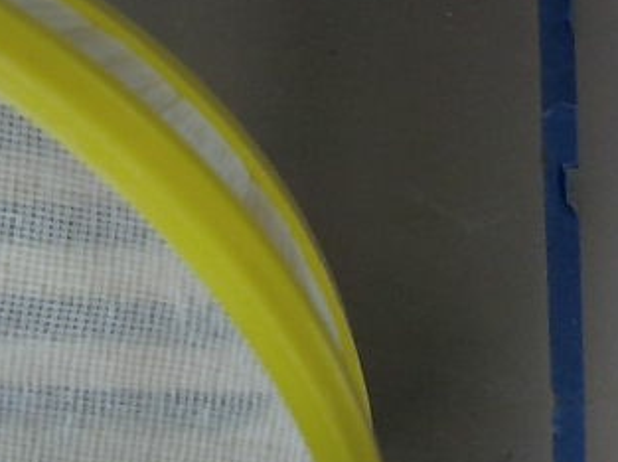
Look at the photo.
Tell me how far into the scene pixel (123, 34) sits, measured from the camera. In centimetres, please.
Around 13.8 centimetres.

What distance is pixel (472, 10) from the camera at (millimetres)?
259 millimetres from the camera.

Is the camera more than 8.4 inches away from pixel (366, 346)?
yes

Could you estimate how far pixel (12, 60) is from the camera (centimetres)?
It's about 10.3 centimetres away.

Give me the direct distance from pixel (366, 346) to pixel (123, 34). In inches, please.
It comes to 6.1 inches.

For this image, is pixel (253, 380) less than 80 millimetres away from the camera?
no

